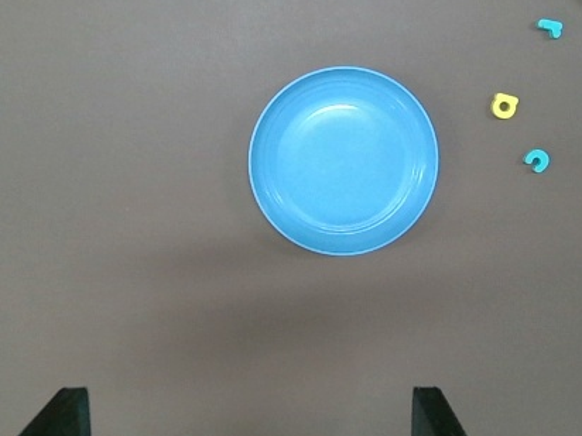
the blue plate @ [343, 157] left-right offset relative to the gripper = Right 0.070 m
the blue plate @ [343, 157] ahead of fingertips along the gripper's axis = 0.427 m
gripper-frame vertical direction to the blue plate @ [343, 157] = Up
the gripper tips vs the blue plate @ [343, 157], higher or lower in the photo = Lower
